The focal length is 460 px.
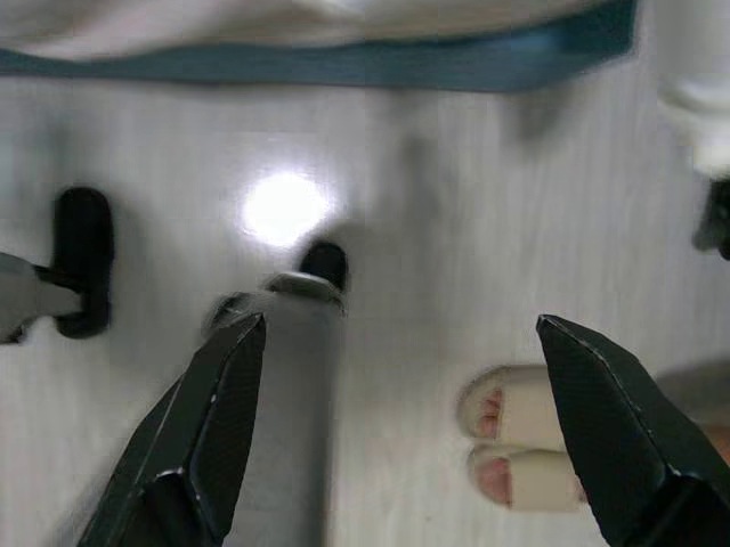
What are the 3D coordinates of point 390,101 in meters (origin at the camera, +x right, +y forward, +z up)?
(0.031, 0.568, 0.207)

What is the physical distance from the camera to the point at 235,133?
569 mm

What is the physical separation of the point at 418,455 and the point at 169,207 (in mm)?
476

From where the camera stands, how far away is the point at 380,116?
0.57 meters

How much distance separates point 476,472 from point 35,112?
73.2 centimetres

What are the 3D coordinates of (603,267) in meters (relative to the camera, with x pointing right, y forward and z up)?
(0.322, 0.619, 0.003)

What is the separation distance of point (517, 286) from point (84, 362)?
1.889 feet

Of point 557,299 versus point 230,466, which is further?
point 557,299

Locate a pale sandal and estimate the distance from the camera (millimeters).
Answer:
(518,439), 597 millimeters

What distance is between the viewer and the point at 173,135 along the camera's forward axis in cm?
56.5

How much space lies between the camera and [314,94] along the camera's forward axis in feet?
1.85

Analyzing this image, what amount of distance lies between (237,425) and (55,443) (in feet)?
2.23

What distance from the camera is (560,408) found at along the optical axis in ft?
0.33

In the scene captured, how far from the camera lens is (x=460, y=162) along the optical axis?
583 mm

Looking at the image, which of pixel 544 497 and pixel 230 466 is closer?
pixel 230 466

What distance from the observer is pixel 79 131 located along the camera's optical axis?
558 mm

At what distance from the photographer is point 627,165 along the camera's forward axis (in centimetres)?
59.6
